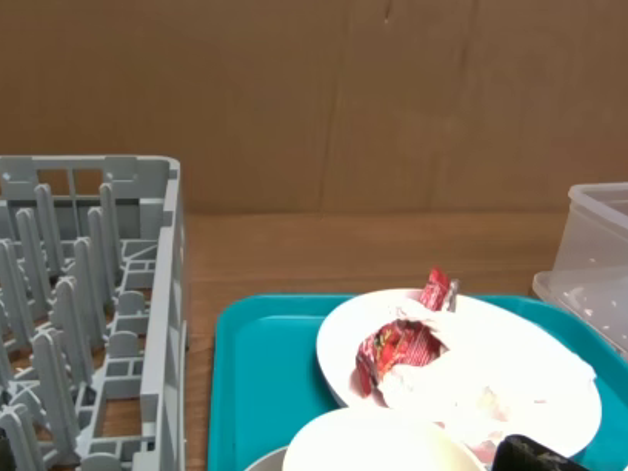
Should someone behind the camera, looking the same way, grab the plate at (564, 431) with their left or right hand to avoid reaching across their body? Right.
Was the camera aimed too far left to have the plate at (564, 431) centred? Yes.
